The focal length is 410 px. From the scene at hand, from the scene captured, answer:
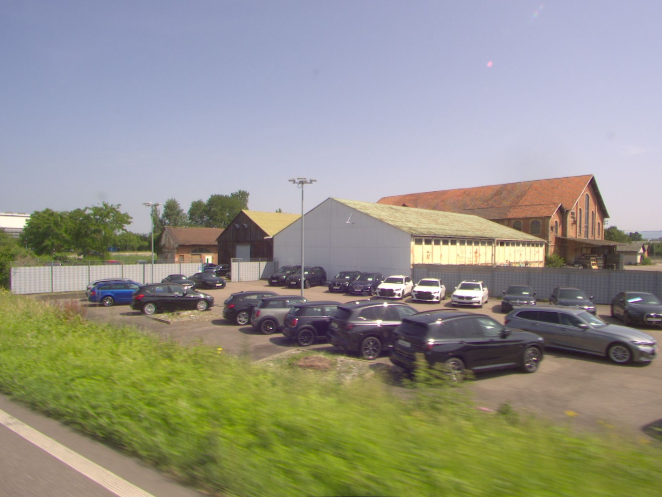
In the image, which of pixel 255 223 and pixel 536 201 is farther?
pixel 536 201

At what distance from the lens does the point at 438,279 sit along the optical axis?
105ft

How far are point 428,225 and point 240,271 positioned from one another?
67.4 feet

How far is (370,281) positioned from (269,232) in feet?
71.8

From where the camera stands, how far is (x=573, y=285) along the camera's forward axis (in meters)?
26.9

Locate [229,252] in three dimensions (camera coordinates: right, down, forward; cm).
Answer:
(-1402, 62, 5706)

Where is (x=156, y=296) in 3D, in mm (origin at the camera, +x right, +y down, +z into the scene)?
(-9318, 2472, 22211)

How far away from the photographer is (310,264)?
43.5 m

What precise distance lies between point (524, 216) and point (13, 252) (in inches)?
2242

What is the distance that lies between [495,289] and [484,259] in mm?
12527

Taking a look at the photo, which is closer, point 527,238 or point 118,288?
point 118,288

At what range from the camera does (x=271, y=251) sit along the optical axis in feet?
161

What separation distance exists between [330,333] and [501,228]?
4618cm

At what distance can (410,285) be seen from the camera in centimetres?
3079

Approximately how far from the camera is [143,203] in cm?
3802

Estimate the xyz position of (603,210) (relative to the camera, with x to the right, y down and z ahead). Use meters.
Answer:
(46.60, -6.19, 67.21)

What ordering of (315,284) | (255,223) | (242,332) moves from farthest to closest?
(255,223) > (315,284) > (242,332)

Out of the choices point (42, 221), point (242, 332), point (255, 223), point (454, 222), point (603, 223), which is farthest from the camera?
point (603, 223)

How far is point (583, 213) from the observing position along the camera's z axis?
61.2 m

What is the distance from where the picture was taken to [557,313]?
13432mm

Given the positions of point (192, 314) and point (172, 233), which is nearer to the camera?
point (192, 314)

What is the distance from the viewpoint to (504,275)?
29405 mm

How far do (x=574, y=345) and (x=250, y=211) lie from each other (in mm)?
46328
